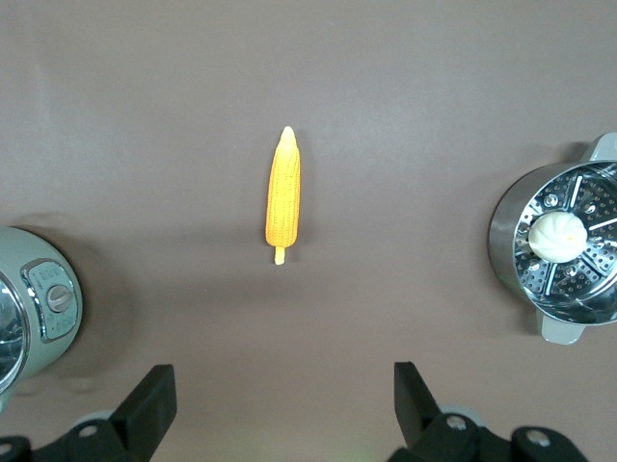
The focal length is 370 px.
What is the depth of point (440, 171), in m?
0.580
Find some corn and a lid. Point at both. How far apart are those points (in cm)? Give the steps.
Corn: at (283, 192), depth ≈ 54.9 cm
Lid: at (12, 320), depth ≈ 50.2 cm
Gap across the image ≈ 40.7 cm
Depth gap = 54.9 − 50.2 = 4.7 cm
Distance = √(gap across the image² + depth gap²) = √(40.7² + 4.7²) = 41.0 cm
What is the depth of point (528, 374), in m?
0.632
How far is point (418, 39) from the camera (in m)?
0.550
